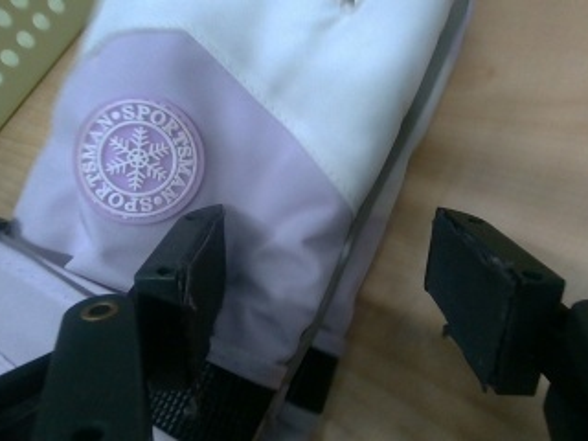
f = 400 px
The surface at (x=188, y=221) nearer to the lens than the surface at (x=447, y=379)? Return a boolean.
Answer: true
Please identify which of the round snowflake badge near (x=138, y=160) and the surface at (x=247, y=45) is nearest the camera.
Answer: the round snowflake badge near (x=138, y=160)
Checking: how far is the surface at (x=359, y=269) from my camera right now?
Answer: roughly 13.1 centimeters
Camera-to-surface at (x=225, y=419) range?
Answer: roughly 8.6 centimeters
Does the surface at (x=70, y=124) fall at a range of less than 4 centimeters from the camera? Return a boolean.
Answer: false
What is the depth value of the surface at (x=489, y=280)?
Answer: roughly 7.4 centimeters
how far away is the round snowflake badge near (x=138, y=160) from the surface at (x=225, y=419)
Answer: roughly 6.2 centimeters
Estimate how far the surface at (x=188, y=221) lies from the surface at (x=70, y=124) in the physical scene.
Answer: roughly 4.1 centimeters
